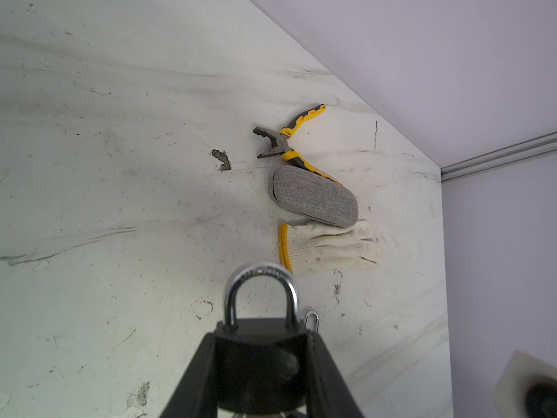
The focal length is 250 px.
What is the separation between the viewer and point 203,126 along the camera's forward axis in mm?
318

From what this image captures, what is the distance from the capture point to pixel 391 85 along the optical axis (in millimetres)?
540

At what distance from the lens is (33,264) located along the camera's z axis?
0.202 metres

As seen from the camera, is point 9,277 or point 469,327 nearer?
point 9,277

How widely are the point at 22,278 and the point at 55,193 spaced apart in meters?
0.070

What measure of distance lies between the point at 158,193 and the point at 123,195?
3.4cm

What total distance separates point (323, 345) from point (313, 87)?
451 mm

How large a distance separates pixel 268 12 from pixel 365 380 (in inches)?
23.28

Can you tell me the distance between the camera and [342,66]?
0.514 metres

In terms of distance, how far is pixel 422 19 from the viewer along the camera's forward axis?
422 millimetres

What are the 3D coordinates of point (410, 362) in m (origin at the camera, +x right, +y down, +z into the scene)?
(0.235, 0.256, 0.475)

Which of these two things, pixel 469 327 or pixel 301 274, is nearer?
pixel 301 274

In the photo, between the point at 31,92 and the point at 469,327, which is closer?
the point at 31,92

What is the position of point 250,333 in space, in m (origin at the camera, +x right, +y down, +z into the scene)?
(-0.010, 0.040, 0.088)

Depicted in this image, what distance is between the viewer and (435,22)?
42.4 cm

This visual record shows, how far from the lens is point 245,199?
334mm

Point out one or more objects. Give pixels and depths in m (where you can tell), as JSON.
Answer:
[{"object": "shackle", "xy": [260, 280]}, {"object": "glove", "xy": [326, 244], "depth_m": 0.385}, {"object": "grey case", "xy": [315, 197], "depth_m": 0.359}, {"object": "black padlock", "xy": [257, 369], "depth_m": 0.083}]

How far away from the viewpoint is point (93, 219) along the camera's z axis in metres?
0.232
